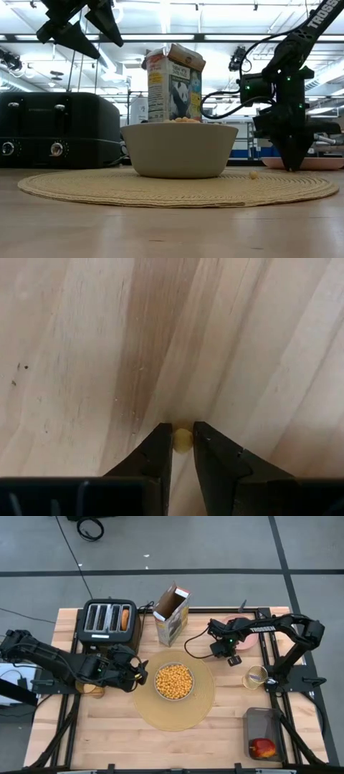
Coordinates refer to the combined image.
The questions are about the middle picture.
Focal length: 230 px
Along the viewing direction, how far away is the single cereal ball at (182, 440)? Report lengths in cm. About 10.2 cm
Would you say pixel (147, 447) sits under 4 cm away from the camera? No
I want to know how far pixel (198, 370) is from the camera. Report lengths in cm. About 9.9 cm
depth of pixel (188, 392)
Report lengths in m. About 0.102 m
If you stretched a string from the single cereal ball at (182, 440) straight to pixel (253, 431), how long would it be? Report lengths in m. About 0.034 m
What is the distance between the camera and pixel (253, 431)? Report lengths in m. About 0.110 m
